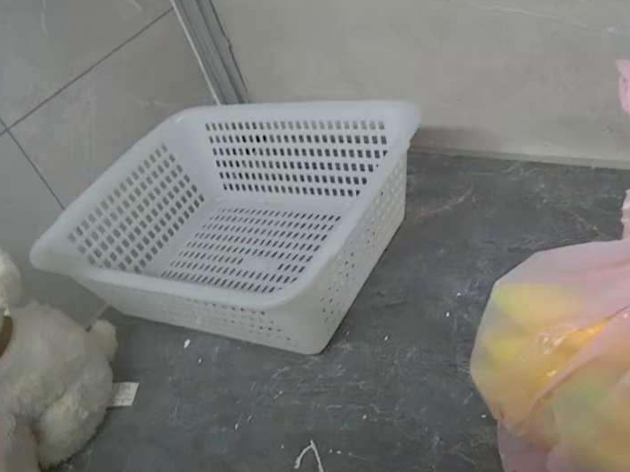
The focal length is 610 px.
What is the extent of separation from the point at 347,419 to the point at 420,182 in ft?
0.966

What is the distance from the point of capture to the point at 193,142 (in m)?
0.762

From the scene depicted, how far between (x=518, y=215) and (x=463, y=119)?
0.164 meters

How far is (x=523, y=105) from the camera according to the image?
2.113ft

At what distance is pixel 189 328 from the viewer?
2.059 ft

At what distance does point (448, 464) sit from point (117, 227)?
451 mm

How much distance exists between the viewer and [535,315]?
34.0 centimetres

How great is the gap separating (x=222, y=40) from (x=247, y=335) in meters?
0.456

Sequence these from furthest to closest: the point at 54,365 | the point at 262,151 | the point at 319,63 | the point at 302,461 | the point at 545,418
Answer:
1. the point at 319,63
2. the point at 262,151
3. the point at 54,365
4. the point at 302,461
5. the point at 545,418

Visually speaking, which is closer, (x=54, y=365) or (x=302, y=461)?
(x=302, y=461)

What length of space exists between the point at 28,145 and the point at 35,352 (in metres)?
0.273

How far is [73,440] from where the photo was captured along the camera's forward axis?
1.778 feet

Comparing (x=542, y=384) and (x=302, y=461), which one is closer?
(x=542, y=384)

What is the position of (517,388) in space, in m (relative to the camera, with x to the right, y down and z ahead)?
(0.122, 0.086, 0.343)

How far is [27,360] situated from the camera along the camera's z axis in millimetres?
520

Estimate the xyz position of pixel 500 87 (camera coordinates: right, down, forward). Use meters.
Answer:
(0.199, -0.142, 0.649)

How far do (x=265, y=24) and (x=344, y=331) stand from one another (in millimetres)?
426

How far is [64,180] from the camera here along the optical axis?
0.750 metres

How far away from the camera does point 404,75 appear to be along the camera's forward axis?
720 millimetres

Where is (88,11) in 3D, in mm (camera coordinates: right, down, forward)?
(-247, -227, 760)

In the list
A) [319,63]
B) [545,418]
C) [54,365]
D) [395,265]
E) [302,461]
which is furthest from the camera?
[319,63]

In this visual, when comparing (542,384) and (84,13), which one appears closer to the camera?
(542,384)

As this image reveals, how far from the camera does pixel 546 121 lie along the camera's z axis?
63.7cm
